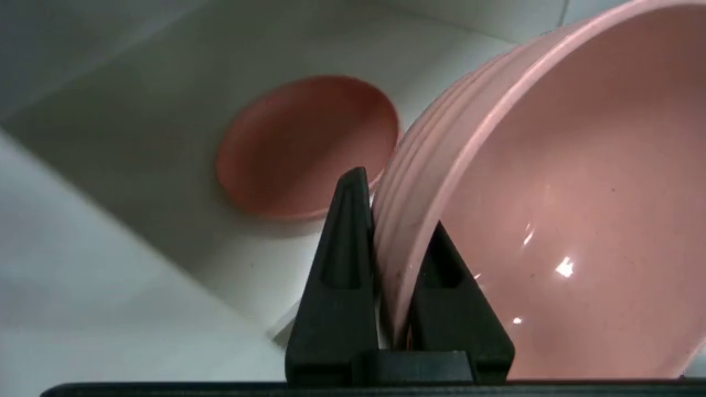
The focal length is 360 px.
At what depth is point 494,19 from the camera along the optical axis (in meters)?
0.382

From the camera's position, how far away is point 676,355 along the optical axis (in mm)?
148

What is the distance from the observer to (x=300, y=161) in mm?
320

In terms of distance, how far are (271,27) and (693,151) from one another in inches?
19.03

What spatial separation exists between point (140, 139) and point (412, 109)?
0.292 meters

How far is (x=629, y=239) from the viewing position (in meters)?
0.162

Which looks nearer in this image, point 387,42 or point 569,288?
point 569,288

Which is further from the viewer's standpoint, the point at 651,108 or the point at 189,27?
the point at 189,27

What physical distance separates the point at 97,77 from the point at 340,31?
33.0cm

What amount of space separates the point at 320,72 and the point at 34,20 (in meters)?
0.369

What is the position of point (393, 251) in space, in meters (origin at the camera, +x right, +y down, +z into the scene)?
(0.010, 0.011, 0.084)

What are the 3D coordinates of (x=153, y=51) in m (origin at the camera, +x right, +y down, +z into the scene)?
(-0.278, -0.216, 0.506)

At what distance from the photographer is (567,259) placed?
0.171 metres

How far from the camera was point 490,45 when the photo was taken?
15.63 inches

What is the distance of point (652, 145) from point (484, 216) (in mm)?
71

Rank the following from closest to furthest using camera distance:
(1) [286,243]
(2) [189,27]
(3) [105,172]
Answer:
(1) [286,243], (3) [105,172], (2) [189,27]

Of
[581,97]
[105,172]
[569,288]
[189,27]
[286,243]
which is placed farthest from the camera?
[189,27]

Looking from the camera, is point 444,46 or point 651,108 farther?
point 444,46

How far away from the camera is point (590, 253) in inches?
6.64

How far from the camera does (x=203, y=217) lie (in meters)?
0.314

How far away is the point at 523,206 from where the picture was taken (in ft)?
0.545

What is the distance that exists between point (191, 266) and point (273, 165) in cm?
10.7

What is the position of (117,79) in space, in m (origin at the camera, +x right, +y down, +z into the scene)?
(-0.307, -0.164, 0.471)
